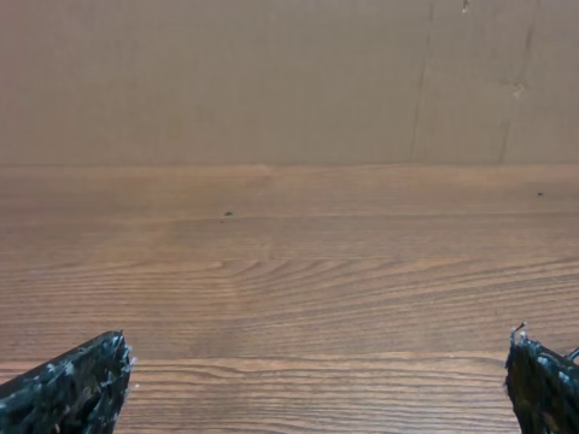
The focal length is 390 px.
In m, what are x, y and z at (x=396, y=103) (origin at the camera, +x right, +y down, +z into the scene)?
(0.160, -0.170, 0.572)

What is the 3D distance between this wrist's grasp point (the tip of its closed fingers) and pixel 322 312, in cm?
24.9

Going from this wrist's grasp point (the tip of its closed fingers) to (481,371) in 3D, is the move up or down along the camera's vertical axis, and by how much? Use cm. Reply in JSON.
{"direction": "down", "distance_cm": 8.1}

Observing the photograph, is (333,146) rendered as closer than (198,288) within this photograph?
No

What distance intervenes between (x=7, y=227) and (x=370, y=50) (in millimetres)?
511

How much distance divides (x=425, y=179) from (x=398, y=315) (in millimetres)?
288

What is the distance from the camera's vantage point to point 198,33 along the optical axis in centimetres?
54.3

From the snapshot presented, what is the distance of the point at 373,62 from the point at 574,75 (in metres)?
0.300

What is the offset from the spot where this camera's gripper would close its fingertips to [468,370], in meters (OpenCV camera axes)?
(0.125, 0.080, 0.182)

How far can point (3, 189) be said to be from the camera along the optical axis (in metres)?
0.581

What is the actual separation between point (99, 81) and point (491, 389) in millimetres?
610

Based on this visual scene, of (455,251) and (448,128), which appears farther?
(448,128)

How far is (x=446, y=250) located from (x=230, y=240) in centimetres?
23.6

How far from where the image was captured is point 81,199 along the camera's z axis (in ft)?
1.791

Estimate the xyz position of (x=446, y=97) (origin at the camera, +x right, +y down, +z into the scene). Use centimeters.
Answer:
(23.4, -17.8, 56.2)

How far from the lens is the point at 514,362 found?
0.089 m

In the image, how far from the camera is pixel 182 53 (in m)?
0.557

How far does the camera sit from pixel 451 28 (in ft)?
1.699

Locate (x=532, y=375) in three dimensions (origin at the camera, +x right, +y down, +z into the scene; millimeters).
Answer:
(53, 35, 81)

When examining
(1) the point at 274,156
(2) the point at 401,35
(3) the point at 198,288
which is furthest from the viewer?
(1) the point at 274,156

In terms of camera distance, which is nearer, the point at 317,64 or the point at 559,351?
the point at 559,351

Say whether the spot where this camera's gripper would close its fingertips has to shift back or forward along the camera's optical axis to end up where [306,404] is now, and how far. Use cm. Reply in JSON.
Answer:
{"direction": "forward", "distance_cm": 17.0}

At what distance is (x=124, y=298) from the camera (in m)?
0.368

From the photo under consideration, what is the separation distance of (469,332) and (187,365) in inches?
8.83

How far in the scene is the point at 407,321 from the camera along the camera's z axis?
1.061 feet

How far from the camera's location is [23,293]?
1.257ft

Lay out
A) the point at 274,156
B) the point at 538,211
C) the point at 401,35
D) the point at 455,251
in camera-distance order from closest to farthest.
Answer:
the point at 455,251, the point at 538,211, the point at 401,35, the point at 274,156
